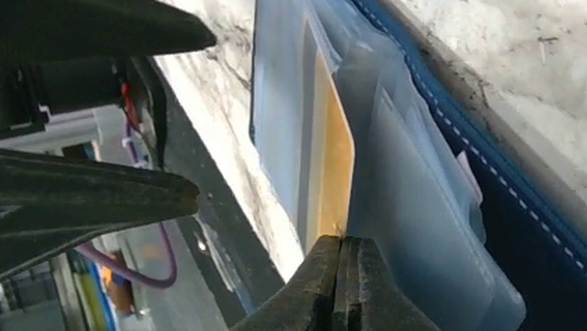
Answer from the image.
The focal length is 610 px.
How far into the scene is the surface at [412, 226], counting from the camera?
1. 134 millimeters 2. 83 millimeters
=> 1
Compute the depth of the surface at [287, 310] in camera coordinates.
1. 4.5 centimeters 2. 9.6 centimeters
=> 2
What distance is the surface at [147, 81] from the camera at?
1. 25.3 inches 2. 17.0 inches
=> 2
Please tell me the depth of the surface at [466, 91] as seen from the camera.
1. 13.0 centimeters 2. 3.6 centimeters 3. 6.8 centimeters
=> 1
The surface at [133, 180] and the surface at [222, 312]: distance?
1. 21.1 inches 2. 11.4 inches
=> 2
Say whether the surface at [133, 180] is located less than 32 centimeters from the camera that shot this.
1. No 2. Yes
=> 2
